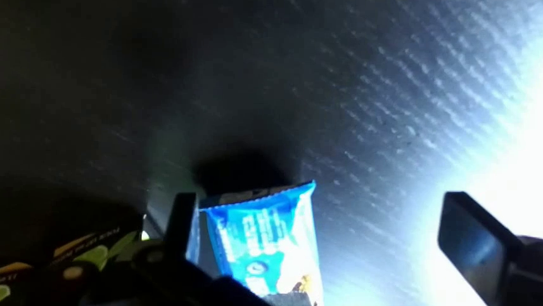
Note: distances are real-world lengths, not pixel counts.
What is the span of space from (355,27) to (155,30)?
6.7cm

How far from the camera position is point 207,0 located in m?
0.15

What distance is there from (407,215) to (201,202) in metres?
0.09

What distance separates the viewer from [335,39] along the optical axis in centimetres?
16.1

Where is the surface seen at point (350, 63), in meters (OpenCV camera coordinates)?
(0.028, -0.032, 0.166)

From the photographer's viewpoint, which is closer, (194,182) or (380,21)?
(380,21)

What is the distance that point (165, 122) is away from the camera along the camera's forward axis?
0.17m

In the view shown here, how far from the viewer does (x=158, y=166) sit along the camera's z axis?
182 millimetres

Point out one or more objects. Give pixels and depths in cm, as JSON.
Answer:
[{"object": "blue packet", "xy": [255, 237], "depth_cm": 18.7}]

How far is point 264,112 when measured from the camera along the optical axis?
0.569 feet

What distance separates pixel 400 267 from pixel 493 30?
0.12 metres

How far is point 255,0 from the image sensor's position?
14.9 cm

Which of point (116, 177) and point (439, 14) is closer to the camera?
point (439, 14)

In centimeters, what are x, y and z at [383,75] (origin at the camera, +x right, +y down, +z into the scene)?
(4.0, -2.8, 17.1)

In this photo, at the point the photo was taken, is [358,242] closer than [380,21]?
No

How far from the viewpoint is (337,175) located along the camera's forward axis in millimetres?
196

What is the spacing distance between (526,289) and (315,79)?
96 millimetres

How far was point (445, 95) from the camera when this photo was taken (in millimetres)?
180
